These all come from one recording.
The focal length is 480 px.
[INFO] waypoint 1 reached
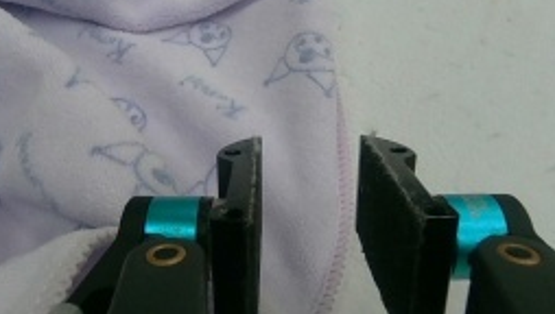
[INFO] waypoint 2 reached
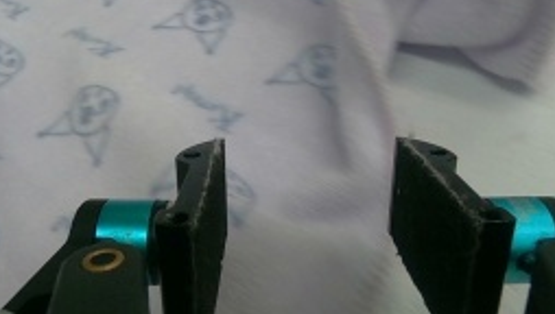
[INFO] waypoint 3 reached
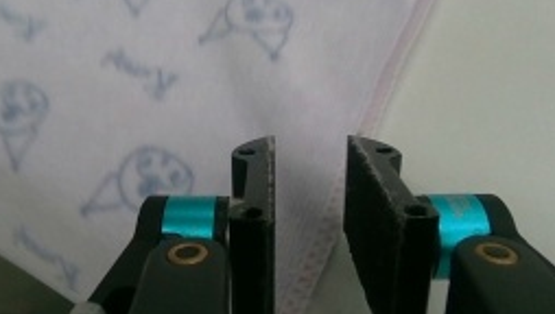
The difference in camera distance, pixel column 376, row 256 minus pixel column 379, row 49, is -5.1 cm.
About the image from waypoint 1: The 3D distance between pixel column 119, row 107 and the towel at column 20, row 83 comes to 3.2 cm.
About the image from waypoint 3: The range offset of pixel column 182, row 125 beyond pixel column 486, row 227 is 5.5 cm.
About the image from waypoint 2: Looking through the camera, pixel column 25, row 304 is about 6.4 cm away.
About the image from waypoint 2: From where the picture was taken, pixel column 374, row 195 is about 11.6 cm away.
